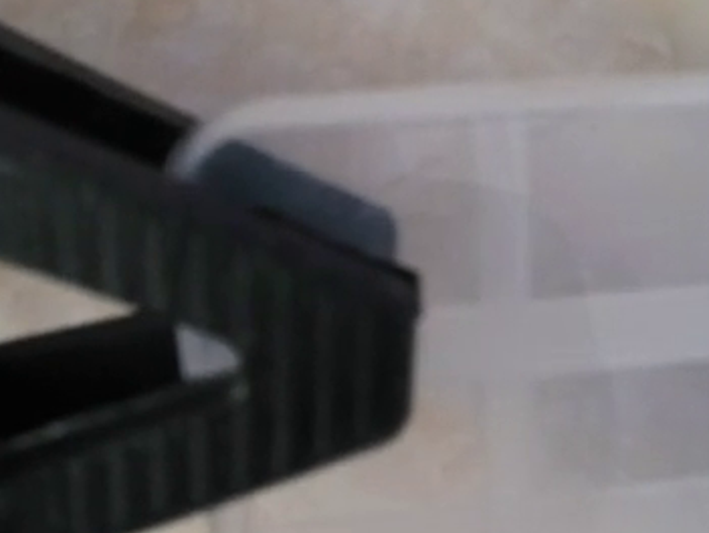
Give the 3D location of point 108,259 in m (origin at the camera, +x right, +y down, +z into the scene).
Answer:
(-0.019, -0.001, 0.080)

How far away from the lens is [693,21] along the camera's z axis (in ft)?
0.858

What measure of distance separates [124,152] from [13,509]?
0.038 meters

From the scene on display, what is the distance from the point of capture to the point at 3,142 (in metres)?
0.076

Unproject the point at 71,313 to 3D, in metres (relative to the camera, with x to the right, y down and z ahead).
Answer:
(-0.082, 0.014, 0.293)

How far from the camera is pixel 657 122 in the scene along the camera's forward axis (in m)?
0.253

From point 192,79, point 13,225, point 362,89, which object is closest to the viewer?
point 13,225

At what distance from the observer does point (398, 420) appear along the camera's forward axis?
0.089 metres

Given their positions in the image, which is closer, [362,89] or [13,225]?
[13,225]

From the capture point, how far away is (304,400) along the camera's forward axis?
86 millimetres

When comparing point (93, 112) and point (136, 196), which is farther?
point (93, 112)

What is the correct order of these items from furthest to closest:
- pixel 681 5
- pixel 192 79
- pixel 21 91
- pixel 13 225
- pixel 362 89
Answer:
pixel 192 79, pixel 362 89, pixel 681 5, pixel 21 91, pixel 13 225

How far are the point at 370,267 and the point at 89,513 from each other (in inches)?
1.28

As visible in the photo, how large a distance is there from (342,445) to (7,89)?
51mm

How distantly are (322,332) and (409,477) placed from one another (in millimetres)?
160

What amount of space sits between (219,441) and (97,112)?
39 millimetres

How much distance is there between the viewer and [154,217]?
3.11 inches

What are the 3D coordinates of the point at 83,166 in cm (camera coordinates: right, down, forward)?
(-2.1, -0.8, 7.8)

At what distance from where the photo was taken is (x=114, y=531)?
88mm

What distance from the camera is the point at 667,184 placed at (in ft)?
0.805

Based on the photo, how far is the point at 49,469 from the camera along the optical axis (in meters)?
0.084

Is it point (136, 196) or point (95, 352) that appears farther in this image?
point (95, 352)
